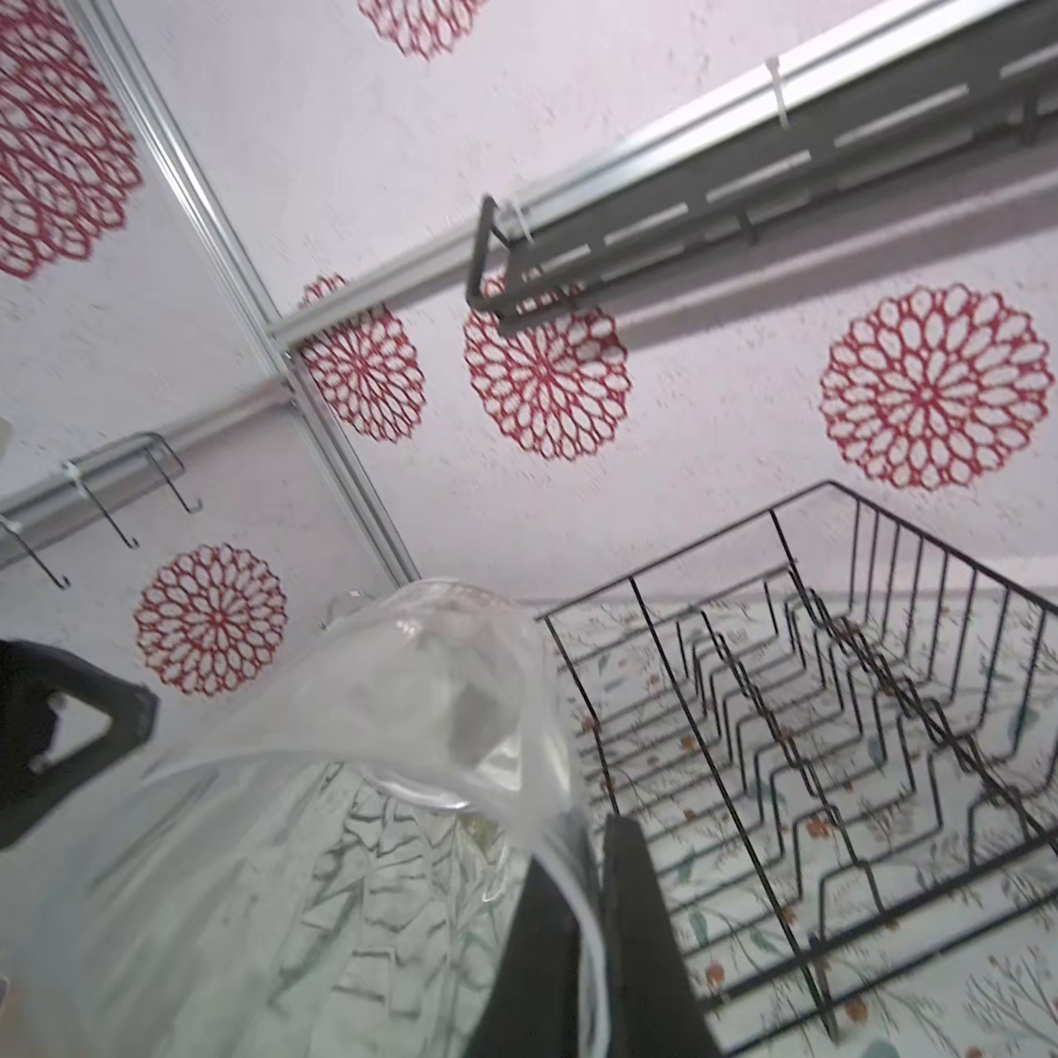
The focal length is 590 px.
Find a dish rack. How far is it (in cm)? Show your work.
Location: (883, 751)
Edge pixels: (793, 494), (1001, 925)
Size in pixels = √((1001 - 793)² + (925 - 494)²) = 479 px
Real size ≈ 36.4 cm
Distance from the camera = focal length × real size / size in pixels = 590 × 36.4 / 479 = 44.8 cm
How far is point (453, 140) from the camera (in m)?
0.57
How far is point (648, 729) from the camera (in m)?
0.54
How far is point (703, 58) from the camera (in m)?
0.45
